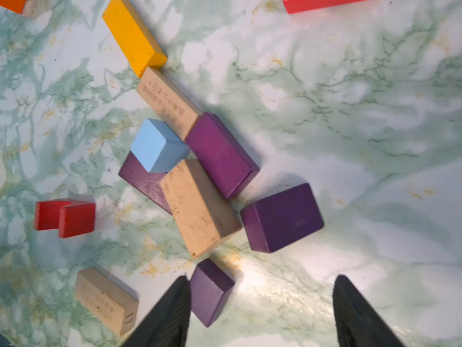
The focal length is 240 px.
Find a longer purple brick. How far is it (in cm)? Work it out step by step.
Location: (219, 155)
Edge pixels: (194, 124), (245, 186)
Span in the image = sqrt((245 - 194)^2 + (186 - 124)^2) = 80 px
Physical span ≈ 6.1 cm
Distance = focal length * physical span / span in the image = 240 * 6.1 / 80 = 18.3 cm
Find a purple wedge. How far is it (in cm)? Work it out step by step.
Location: (142, 181)
Edge pixels: (142, 193), (158, 172)
Span in the image = sqrt((158 - 142)^2 + (193 - 172)^2) = 26 px
Physical span ≈ 2.3 cm
Distance = focal length * physical span / span in the image = 240 * 2.3 / 26 = 21.2 cm
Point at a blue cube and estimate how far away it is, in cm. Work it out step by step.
Location: (157, 145)
Edge pixels: (141, 164), (172, 131)
Span in the image = sqrt((172 - 141)^2 + (164 - 131)^2) = 45 px
Physical span ≈ 3.4 cm
Distance = focal length * physical span / span in the image = 240 * 3.4 / 45 = 18.1 cm
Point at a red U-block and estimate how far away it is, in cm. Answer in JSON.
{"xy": [65, 215], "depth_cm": 22.9}
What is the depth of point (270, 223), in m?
0.146
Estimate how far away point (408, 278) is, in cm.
13.6
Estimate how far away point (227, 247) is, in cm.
18.5
